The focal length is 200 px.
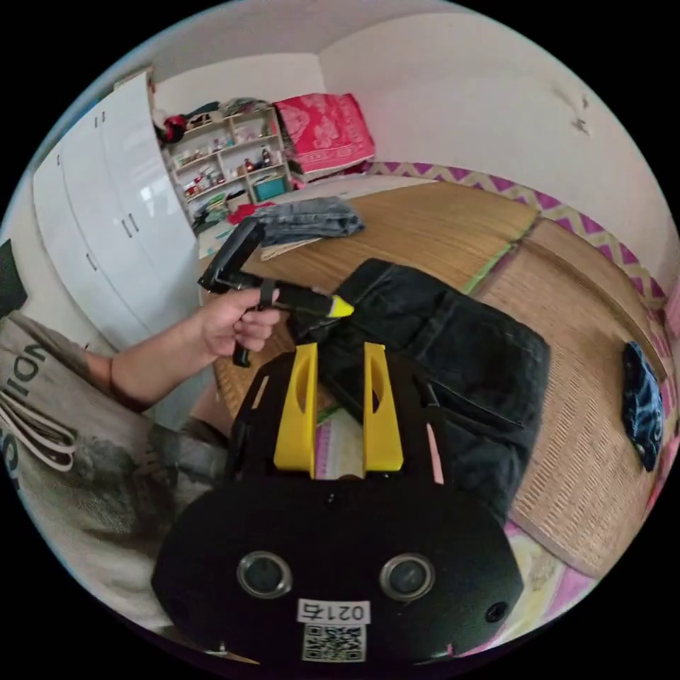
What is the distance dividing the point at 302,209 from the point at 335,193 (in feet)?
3.167

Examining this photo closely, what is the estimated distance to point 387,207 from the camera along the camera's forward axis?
0.860 m

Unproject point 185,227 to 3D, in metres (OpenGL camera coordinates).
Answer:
(-1.361, 1.040, -1.247)

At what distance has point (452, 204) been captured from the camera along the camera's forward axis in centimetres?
84.8

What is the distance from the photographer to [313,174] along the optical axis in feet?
5.504

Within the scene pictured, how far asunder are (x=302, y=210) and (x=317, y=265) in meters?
0.296

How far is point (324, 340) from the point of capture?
1.139 feet

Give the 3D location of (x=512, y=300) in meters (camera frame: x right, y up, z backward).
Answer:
(0.405, 0.113, -0.373)

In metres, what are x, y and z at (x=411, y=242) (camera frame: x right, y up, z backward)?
(0.219, 0.337, -0.576)

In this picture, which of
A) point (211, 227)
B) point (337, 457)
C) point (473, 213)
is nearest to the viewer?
point (337, 457)

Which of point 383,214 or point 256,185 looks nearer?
point 383,214

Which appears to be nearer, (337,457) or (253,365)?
(337,457)

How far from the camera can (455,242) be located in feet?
1.817

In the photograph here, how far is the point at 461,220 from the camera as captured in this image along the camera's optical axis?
0.680m

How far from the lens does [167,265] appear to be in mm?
1284

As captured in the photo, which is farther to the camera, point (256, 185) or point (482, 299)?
point (256, 185)

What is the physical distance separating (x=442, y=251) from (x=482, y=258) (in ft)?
0.409

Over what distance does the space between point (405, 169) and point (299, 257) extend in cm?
205.7

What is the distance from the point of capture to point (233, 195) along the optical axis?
164.8cm

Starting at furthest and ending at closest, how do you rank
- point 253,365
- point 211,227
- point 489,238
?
point 211,227
point 489,238
point 253,365

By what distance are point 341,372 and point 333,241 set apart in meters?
0.541

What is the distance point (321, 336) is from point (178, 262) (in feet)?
6.165

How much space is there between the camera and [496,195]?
1043 millimetres
